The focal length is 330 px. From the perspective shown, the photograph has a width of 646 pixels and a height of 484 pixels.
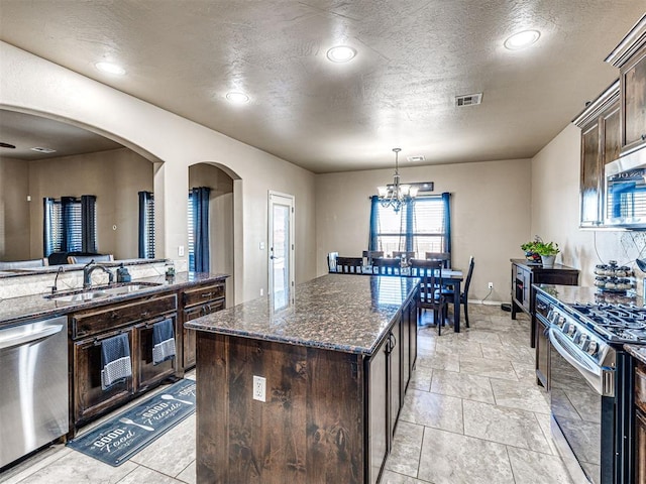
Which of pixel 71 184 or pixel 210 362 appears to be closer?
pixel 210 362

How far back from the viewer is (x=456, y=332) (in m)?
4.49

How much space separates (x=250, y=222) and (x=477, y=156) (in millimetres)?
4176

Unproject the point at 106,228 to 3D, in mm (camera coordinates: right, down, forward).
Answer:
(-3851, -242, 5809)

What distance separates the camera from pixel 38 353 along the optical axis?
1972mm

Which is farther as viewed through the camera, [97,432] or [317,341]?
[97,432]

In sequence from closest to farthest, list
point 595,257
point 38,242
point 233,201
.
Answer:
point 595,257
point 233,201
point 38,242

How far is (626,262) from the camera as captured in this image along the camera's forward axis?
289cm

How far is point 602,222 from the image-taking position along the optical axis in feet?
7.93

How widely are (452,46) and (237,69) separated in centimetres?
171

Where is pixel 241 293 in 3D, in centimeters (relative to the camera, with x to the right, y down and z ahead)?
(-125, 80, 500)

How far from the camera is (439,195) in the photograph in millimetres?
6551

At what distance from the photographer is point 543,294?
256cm

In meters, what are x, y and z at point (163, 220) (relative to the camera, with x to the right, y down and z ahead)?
(-1.77, -0.24, 3.61)

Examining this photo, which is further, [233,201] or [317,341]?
[233,201]

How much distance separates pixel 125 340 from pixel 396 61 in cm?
302

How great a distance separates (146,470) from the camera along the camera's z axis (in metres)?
1.93

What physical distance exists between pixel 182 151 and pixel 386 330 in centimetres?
337

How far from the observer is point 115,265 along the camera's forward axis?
3.16m

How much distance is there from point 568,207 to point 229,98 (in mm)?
4300

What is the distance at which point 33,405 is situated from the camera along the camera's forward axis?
196 centimetres

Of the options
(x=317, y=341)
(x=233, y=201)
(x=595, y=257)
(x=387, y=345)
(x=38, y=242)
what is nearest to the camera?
(x=317, y=341)

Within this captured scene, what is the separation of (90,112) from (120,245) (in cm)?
339
